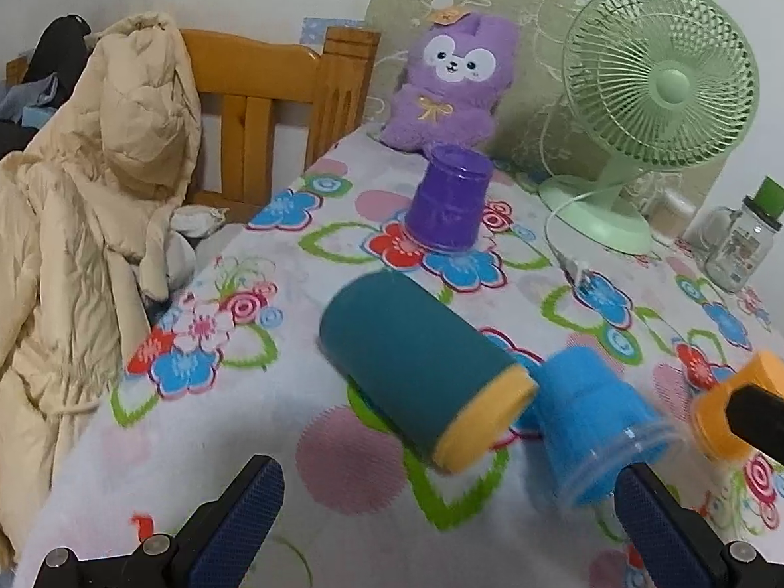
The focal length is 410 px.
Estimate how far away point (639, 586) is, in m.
0.181
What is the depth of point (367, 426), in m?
0.211
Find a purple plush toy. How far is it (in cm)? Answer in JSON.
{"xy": [452, 79], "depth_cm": 41.6}
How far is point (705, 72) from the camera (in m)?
0.270
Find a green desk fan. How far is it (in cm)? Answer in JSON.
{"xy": [654, 99], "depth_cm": 30.1}
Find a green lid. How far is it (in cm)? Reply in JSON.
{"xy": [773, 198], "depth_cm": 40.7}
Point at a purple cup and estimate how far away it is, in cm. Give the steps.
Pixel: (449, 199)
Opposite edges: (416, 190), (484, 208)
Size in pixels = √((484 - 416)² + (208 - 190)²) = 70 px
Physical size ≈ 5.7 cm
Depth = focal length · physical size / size in pixels = 410 · 5.7 / 70 = 33.4 cm
